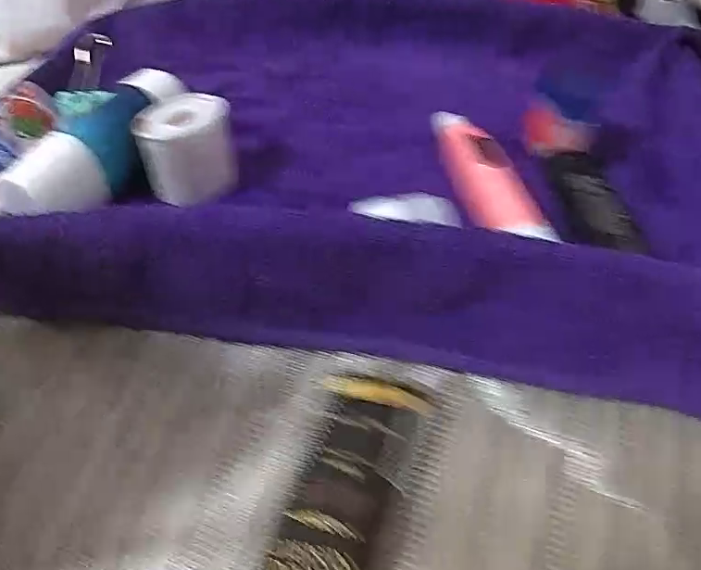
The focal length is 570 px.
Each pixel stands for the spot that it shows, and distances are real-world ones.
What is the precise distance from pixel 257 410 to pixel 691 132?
19.0 cm

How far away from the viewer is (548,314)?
126 mm

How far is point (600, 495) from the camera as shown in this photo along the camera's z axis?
0.116 metres

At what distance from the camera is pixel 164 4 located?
0.304m

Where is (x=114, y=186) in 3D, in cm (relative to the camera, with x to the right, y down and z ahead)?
(-8.7, -4.0, 19.7)

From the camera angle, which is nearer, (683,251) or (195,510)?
(195,510)

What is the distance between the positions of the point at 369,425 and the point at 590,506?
2.15 inches

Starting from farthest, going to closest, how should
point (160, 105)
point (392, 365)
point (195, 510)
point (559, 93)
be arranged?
point (160, 105) > point (559, 93) > point (392, 365) > point (195, 510)

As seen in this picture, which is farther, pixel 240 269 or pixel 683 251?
pixel 683 251

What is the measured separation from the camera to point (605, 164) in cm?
20.1

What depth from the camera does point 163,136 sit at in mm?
182

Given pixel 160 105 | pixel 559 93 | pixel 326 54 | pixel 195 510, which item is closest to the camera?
pixel 195 510

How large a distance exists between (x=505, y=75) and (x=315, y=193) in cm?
12.7

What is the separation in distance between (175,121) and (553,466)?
16.4 centimetres

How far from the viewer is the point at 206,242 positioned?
0.139 metres

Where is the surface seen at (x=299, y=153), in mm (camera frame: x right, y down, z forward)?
(-21, -51, 217)

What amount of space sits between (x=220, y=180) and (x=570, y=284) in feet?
0.427

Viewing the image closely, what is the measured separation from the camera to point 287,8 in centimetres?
29.0

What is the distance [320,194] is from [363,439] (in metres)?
0.099

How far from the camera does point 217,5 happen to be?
29.7cm

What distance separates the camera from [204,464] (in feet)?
0.433

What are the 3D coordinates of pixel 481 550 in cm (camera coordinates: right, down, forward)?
(2.7, 5.6, 11.0)
